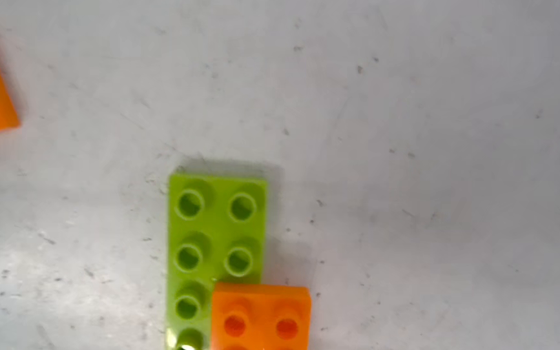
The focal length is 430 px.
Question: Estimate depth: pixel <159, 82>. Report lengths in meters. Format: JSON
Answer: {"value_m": 0.140}

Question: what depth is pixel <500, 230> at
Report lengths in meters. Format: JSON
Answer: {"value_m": 0.150}

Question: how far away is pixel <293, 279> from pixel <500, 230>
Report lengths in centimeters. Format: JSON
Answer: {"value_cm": 7.3}

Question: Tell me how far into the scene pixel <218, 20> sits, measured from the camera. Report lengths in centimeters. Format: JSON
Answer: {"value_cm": 13.8}

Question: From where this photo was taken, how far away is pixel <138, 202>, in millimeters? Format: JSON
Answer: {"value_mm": 144}

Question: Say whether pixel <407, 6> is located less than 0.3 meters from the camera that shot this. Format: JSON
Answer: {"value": true}

